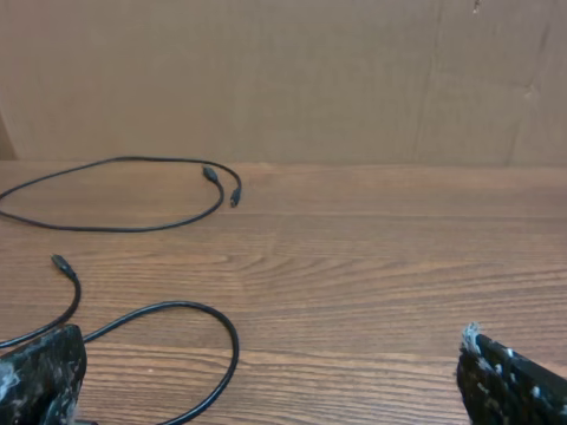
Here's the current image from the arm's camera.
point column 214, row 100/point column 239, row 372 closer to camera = point column 239, row 372
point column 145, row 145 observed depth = 62.4 cm
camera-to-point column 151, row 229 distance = 45.8 cm
